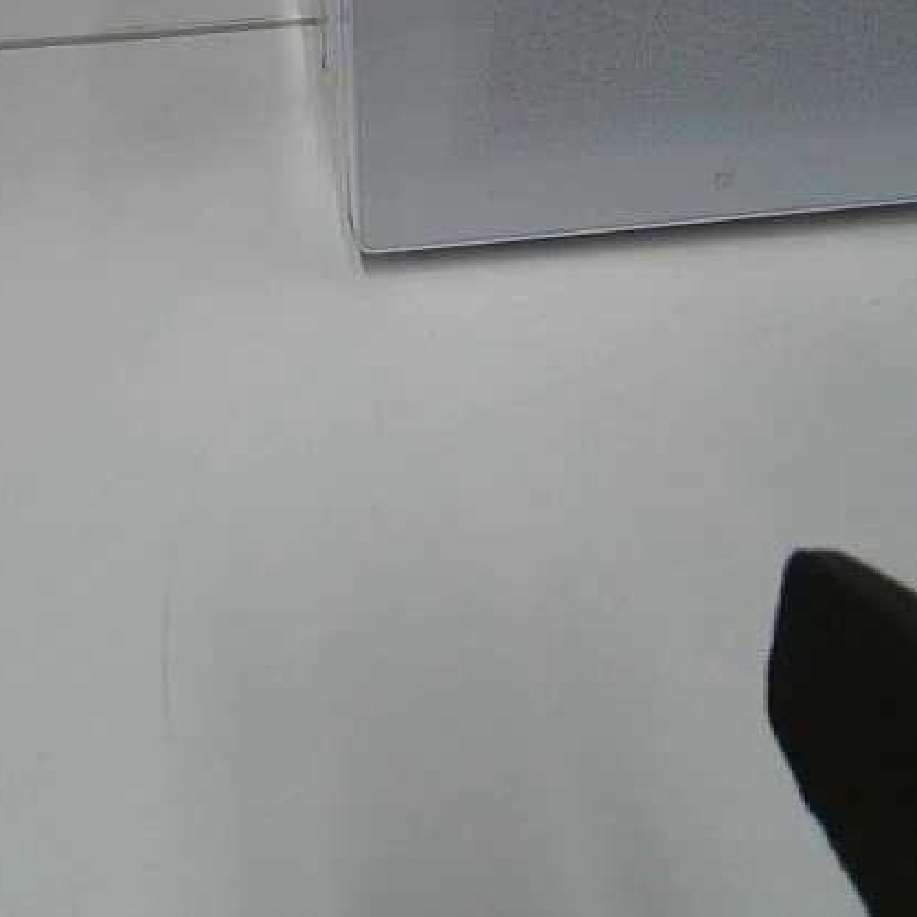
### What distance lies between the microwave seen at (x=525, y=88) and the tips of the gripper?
15.6 inches

